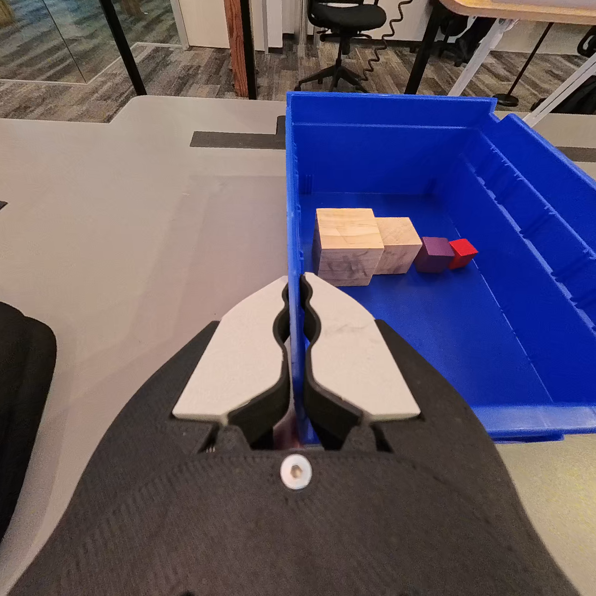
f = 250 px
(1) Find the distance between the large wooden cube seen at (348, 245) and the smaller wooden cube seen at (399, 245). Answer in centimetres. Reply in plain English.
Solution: The distance from the large wooden cube seen at (348, 245) to the smaller wooden cube seen at (399, 245) is 5.1 cm.
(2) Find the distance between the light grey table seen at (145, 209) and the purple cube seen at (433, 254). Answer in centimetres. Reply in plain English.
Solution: The distance from the light grey table seen at (145, 209) to the purple cube seen at (433, 254) is 32.0 cm.
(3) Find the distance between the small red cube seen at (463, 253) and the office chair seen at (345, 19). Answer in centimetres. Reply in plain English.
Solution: The distance from the small red cube seen at (463, 253) to the office chair seen at (345, 19) is 254.3 cm.
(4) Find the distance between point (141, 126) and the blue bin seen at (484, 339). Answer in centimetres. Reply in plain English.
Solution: The distance from point (141, 126) to the blue bin seen at (484, 339) is 55.2 cm.
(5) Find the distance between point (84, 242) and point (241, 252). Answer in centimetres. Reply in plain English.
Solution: The distance from point (84, 242) to point (241, 252) is 16.5 cm.
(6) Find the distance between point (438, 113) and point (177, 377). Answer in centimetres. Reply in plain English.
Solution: The distance from point (438, 113) to point (177, 377) is 33.5 cm.
